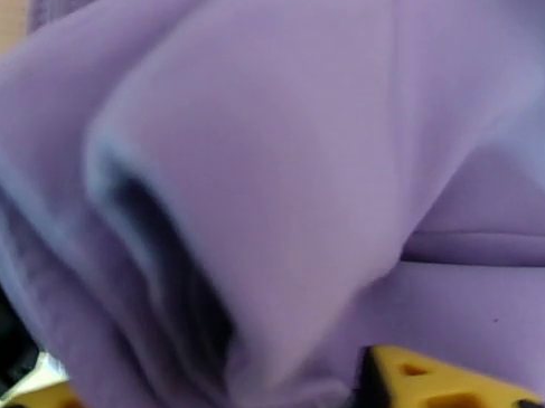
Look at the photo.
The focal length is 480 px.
Operator: How far in the gripper's pointing direction does the cloth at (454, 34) lie beyond the fingertips? Reply in plain English.
Robot: 4.6 cm ahead.
Operator: In the camera on the hand, the cloth is how much up or down from the gripper center line? Reply in plain English.
Robot: The cloth is 5.9 cm up.
Operator: Looking at the image, how far left or right of the fingertips is the cloth? Reply in plain English.
Robot: Roughly 4.3 cm to the right.
